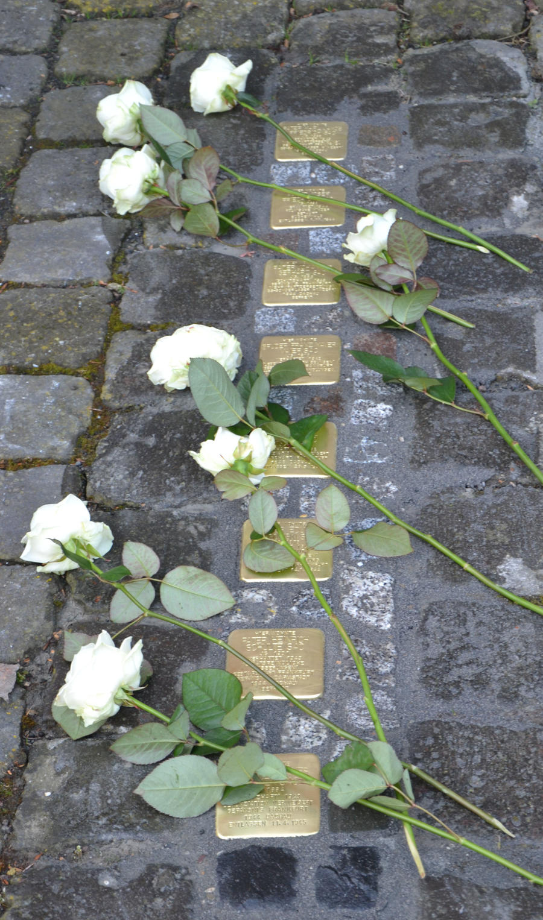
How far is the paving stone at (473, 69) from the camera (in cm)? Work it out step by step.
Opposite edges: (402, 69), (528, 67)
Real size ≈ 37.9 cm
Size in the image = √((528 - 402)² + (69 - 67)²) = 126 px
Focal length ≈ 880 px
Depth = focal length × real size / size in the image = 880 × 37.9 / 126 = 264.7 cm
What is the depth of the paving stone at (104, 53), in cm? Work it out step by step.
Opposite edges: (58, 48), (164, 48)
Real size ≈ 35.2 cm
Size in the image = 164 - 58 = 106 px
Depth = focal length × real size / size in the image = 880 × 35.2 / 106 = 292.2 cm
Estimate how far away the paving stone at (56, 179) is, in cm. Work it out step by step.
Opposite edges: (13, 199), (104, 199)
Real size ≈ 26.1 cm
Size in the image = 104 - 13 = 91 px
Depth = focal length × real size / size in the image = 880 × 26.1 / 91 = 252.4 cm
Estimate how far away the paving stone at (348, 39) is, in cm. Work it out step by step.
Opposite edges: (289, 37), (397, 35)
Real size ≈ 34.8 cm
Size in the image = √((397 - 289)² + (37 - 35)²) = 108 px
Depth = focal length × real size / size in the image = 880 × 34.8 / 108 = 283.6 cm
